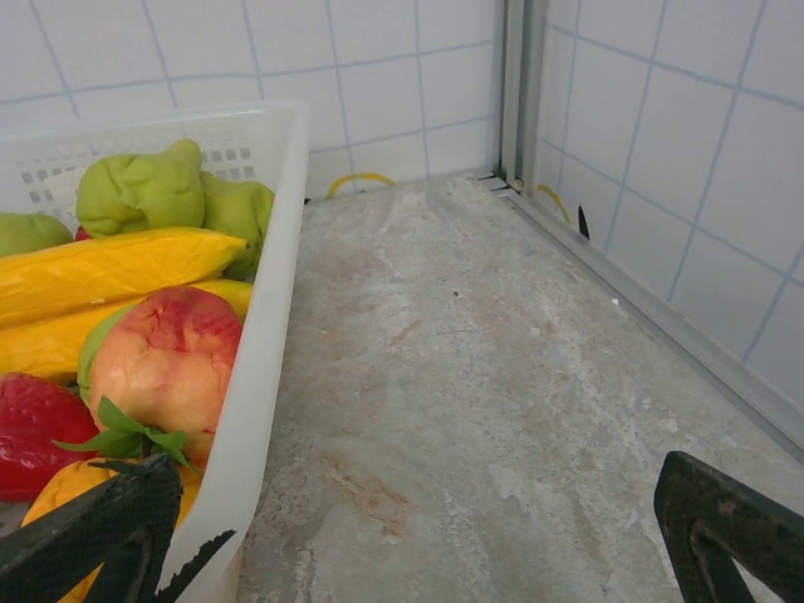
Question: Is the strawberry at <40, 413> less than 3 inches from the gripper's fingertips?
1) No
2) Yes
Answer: 1

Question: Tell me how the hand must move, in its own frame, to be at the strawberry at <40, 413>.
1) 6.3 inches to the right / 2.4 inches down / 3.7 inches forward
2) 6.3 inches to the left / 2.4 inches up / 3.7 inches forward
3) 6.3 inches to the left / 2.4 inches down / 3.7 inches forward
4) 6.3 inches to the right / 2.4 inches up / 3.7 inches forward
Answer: 3

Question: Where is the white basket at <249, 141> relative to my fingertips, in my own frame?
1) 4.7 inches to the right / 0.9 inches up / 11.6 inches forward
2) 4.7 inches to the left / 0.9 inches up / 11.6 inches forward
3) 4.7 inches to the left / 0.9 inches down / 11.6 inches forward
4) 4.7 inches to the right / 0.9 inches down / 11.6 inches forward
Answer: 2

